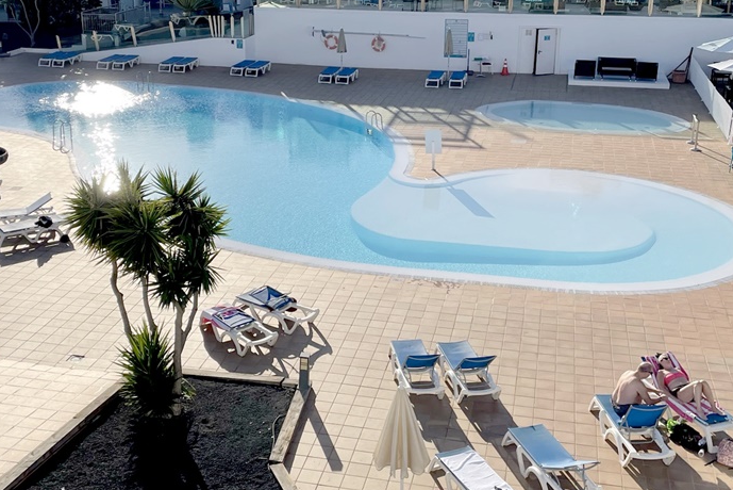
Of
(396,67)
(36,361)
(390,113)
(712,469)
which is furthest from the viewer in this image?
(396,67)

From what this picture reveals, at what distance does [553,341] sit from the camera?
11.7 m

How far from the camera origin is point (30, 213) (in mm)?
15413

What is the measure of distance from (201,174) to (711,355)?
38.0ft

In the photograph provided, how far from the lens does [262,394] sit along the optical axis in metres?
10.2

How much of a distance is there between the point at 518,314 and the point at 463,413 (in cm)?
269

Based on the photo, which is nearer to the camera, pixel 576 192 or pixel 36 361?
pixel 36 361

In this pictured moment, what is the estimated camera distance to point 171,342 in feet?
37.8

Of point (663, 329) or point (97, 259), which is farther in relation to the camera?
point (97, 259)

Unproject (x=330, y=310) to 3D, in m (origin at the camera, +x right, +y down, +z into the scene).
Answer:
(-0.52, 0.92, 12.55)

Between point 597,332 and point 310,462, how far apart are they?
4730mm

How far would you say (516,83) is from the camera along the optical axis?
26.7 m

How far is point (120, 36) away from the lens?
30.4m

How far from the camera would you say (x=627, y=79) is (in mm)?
26805

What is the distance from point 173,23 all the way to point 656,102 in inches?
628

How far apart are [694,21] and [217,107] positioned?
14.2 metres

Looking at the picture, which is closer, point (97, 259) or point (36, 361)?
point (36, 361)

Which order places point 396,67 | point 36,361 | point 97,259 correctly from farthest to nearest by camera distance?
point 396,67 → point 97,259 → point 36,361

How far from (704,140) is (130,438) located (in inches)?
638

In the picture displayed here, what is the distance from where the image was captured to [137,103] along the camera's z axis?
2539 cm

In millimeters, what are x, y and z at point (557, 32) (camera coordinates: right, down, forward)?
(5922, -6582, 27401)

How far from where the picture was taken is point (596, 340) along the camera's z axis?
38.5 feet

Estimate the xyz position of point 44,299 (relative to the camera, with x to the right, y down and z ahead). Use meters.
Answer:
(-4.71, 0.80, 12.85)
